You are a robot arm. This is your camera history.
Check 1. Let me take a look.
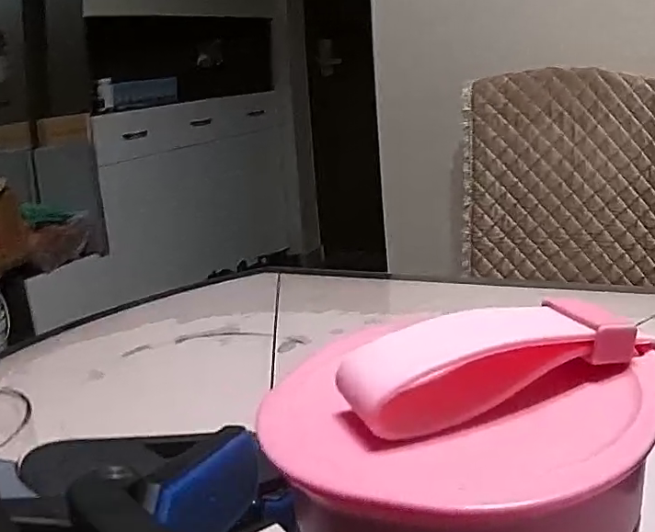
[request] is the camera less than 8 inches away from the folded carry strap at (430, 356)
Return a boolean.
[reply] true
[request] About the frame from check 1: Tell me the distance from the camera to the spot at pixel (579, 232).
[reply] Approximately 45.9 inches.
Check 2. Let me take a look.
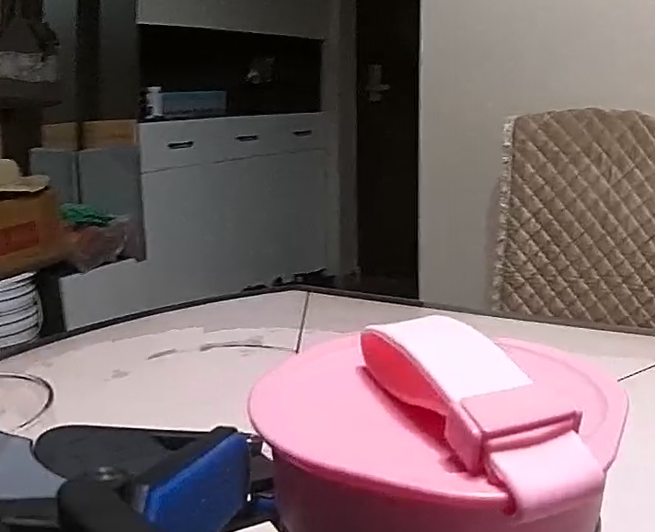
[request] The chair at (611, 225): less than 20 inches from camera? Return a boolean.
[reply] false
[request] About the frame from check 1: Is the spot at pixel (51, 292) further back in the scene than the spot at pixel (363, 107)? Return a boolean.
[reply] false
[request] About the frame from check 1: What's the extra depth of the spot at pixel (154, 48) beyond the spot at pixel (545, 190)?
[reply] By about 61.2 inches.
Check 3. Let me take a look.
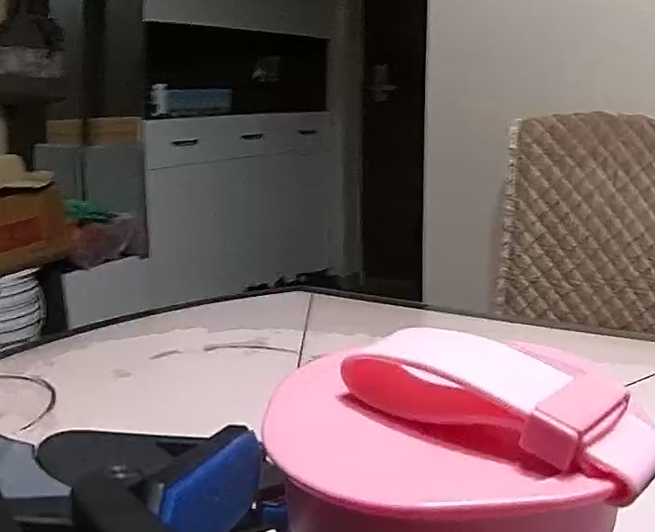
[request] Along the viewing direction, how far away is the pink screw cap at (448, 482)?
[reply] Estimated at 4.6 inches.
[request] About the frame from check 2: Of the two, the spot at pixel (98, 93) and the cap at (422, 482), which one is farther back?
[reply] The more distant is the spot at pixel (98, 93).
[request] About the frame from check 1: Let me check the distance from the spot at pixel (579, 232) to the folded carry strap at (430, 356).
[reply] 44.5 inches
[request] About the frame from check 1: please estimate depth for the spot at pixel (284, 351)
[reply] About 21.0 inches from the camera.
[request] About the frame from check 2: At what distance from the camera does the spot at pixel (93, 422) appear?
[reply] The camera is 18.2 inches from the spot at pixel (93, 422).
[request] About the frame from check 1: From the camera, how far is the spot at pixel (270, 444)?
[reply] Maybe 4.8 inches.
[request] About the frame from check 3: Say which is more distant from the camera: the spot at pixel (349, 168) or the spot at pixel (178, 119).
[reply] The spot at pixel (349, 168) is farther.
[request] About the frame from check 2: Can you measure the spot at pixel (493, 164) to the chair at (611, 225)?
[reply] Just about 13.5 inches.
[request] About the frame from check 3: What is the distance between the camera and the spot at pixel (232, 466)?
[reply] 4.7 inches or so.
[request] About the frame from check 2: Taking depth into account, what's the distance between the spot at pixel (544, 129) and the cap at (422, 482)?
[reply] Looks like 46.7 inches.
